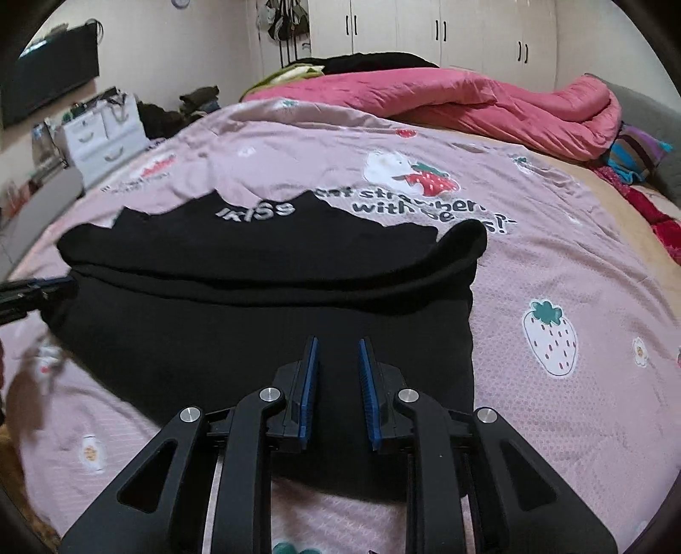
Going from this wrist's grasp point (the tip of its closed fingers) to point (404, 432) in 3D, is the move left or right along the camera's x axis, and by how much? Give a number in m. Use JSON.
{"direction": "right", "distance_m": 0.018}

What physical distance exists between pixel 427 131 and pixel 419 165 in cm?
27.5

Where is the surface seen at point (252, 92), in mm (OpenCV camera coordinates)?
(-388, -834, 897)

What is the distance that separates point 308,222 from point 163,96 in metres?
2.36

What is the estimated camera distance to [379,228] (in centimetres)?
23.8

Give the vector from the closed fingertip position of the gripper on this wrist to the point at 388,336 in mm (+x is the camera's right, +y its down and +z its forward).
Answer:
(27, -5, 13)

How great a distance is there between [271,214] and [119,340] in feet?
0.64

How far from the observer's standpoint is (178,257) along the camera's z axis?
205 millimetres

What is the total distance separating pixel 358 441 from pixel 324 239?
16.9cm

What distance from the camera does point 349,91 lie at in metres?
0.58

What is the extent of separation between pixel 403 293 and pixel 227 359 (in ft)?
0.37

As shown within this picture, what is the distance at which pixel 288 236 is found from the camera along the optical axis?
236 millimetres

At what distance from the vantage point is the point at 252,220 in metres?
0.26

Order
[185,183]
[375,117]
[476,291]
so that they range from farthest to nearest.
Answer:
[375,117], [185,183], [476,291]

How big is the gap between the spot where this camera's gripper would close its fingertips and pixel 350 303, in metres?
0.04

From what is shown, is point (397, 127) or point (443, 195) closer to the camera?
point (443, 195)

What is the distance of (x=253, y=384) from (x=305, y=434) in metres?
0.07

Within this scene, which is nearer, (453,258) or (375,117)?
(453,258)

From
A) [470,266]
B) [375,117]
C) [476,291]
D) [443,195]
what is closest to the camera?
[470,266]

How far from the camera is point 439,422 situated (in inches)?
2.45

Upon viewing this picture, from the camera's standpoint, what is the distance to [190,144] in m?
0.52

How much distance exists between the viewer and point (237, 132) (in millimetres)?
512

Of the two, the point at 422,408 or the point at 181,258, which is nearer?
the point at 422,408

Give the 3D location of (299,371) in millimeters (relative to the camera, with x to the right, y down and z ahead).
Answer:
(-15, 35, 93)

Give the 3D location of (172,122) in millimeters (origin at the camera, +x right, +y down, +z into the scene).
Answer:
(-1149, -1081, 1282)

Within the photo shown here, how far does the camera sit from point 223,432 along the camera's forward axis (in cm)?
6.2

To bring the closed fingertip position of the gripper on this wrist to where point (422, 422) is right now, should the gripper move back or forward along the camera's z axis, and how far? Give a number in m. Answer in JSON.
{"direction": "back", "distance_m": 0.066}
